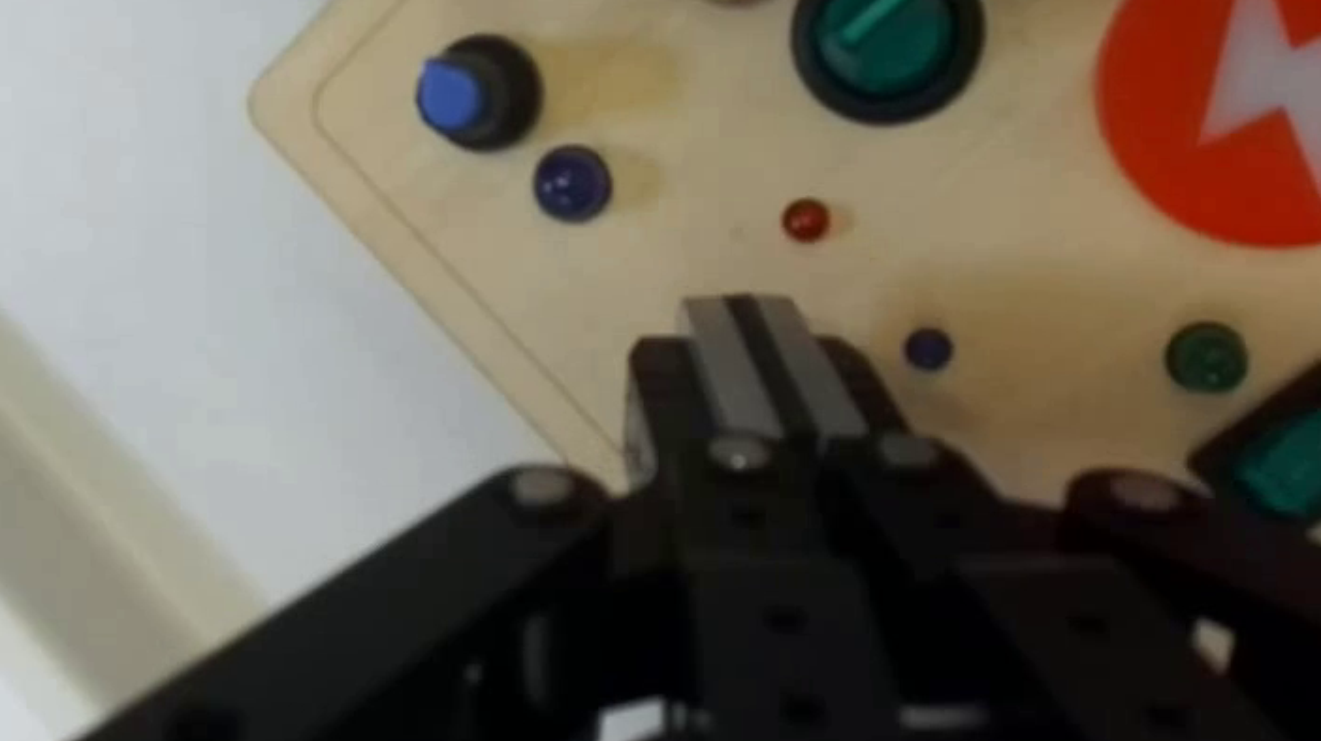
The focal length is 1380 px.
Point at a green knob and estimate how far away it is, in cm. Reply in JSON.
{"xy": [883, 23], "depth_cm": 16.7}
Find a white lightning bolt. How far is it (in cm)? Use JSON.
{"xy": [1301, 79], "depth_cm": 15.7}
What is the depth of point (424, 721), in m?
0.10
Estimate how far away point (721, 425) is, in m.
0.14
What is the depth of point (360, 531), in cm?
23.8
